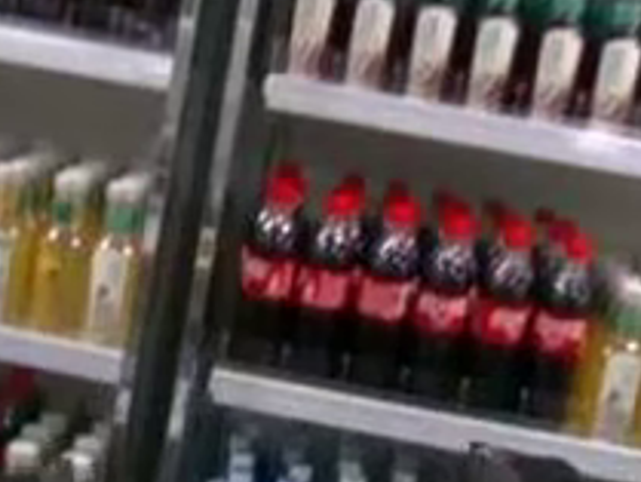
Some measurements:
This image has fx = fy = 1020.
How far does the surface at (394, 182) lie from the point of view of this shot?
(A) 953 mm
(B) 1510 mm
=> B
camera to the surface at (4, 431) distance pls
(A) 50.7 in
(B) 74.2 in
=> A
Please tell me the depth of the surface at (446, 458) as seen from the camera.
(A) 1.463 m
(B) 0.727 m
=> A
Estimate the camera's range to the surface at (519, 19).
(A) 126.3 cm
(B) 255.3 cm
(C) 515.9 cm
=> A
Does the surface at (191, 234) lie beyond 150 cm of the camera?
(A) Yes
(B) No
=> B
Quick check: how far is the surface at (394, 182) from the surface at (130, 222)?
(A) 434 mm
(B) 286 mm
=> A
